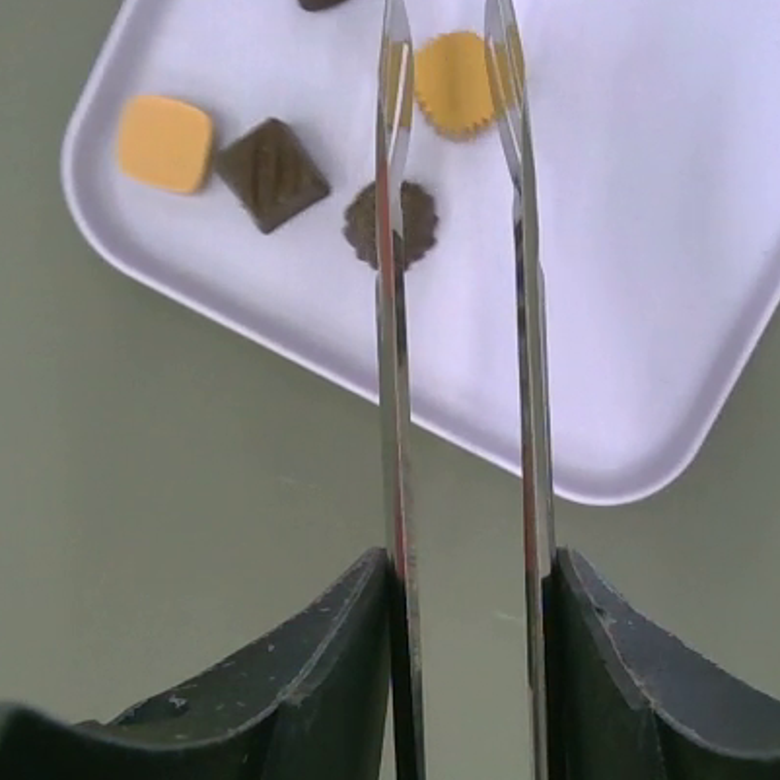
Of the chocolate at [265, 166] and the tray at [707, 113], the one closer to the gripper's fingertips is the chocolate.
